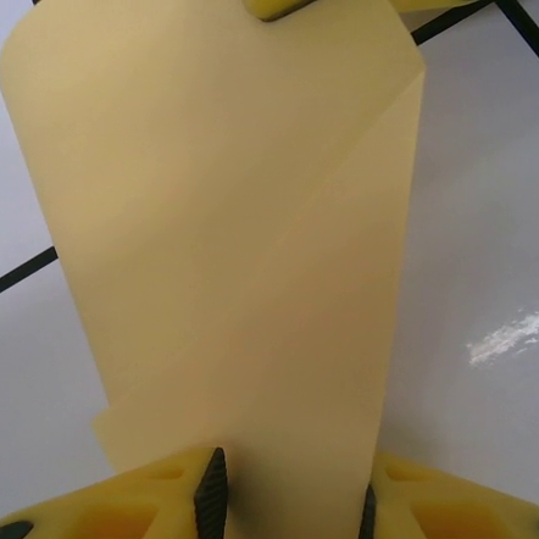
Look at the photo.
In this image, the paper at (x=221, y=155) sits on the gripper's left.
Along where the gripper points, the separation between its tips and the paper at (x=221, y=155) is 4.5 cm.
